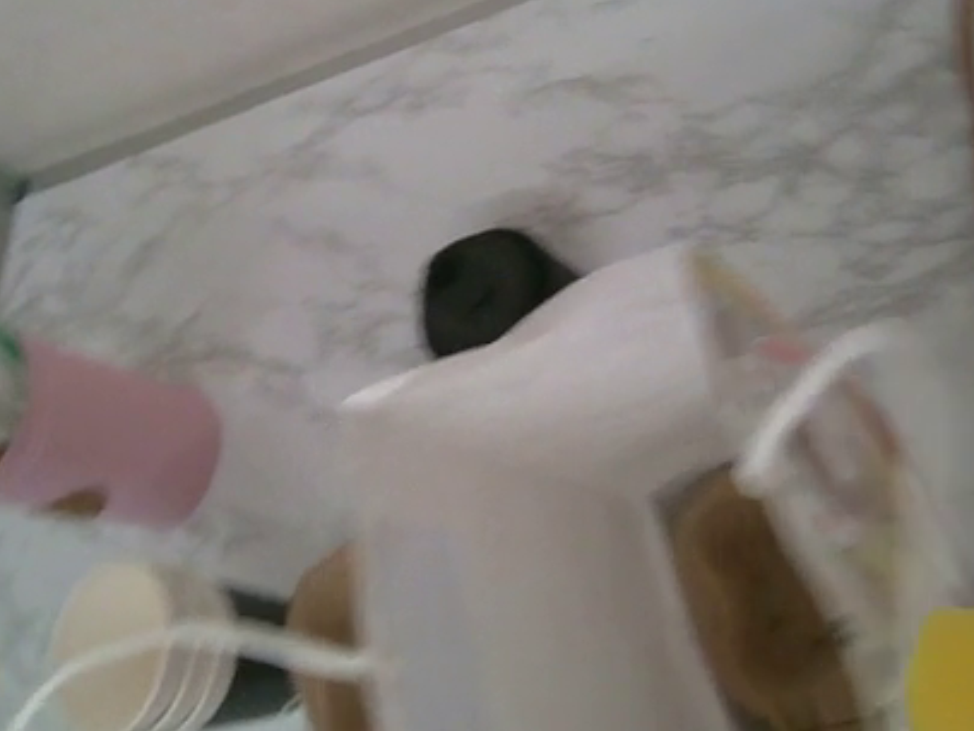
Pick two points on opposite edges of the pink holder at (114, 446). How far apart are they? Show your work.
Physical size ~ 9.4 cm
Edge pixels: (86, 512), (126, 371)
Apparent size = sqrt((126 - 86)**2 + (512 - 371)**2) = 147 px
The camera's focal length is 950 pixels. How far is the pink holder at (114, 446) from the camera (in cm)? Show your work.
Depth = focal length * physical size / apparent size = 950 * 9.4 / 147 = 60.7 cm
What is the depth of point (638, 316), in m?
0.244
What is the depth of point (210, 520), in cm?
65.4
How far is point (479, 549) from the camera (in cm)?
28.9
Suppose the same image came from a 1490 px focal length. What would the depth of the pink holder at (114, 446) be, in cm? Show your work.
Depth = focal length * physical size / apparent size = 1490 * 9.4 / 147 = 95.3 cm
